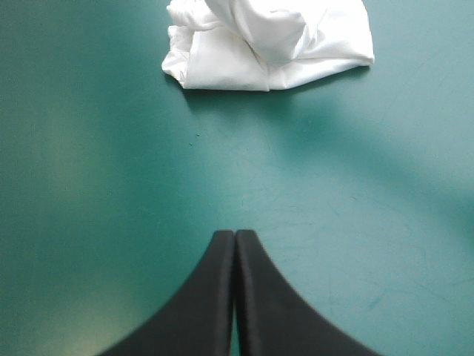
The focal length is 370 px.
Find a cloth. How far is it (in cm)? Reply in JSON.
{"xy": [231, 44], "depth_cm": 40.2}
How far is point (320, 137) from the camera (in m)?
0.390
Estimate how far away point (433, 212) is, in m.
0.352
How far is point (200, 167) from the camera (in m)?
0.387
